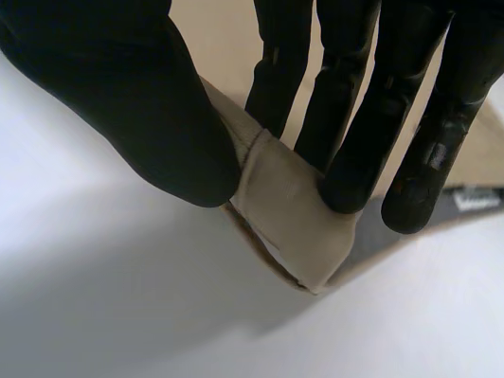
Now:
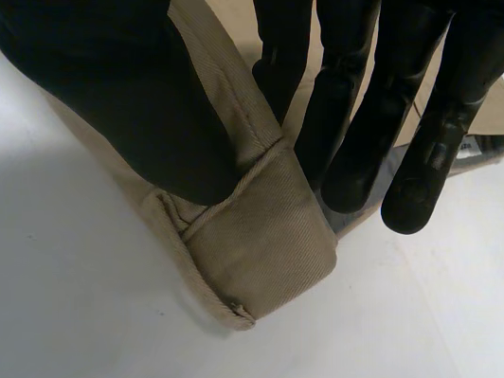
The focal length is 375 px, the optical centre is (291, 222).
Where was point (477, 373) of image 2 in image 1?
out of view
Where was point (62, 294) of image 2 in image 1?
out of view
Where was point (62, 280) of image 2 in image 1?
out of view
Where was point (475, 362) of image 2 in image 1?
out of view
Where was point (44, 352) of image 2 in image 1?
out of view
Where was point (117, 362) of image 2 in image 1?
out of view
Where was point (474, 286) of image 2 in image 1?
out of view
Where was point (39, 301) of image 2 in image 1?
out of view
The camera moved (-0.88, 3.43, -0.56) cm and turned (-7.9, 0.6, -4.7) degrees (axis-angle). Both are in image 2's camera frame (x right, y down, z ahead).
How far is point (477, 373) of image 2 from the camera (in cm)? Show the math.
Same point in image 1: out of view, so can't triangulate
Estimated depth ≈ 22.7 cm
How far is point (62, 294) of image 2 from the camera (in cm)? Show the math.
Same point in image 1: out of view, so can't triangulate
Estimated depth ≈ 12.2 cm
